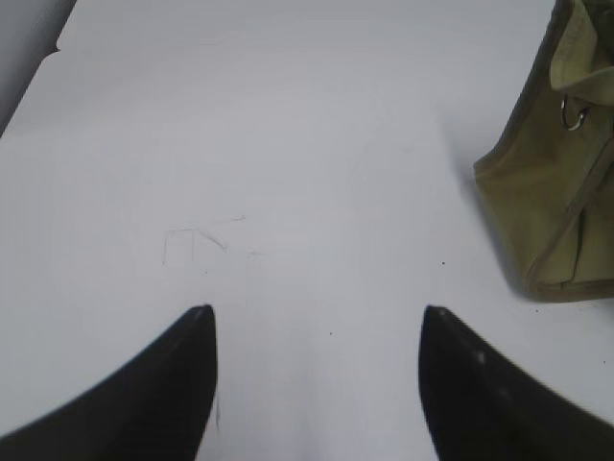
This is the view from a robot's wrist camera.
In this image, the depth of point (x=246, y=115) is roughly 50.2 cm.
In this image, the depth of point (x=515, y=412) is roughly 7.4 cm.
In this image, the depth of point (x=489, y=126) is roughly 49.2 cm.
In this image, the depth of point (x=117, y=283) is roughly 35.7 cm.
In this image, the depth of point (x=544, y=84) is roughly 31.3 cm.
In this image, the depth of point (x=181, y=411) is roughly 9.3 cm.
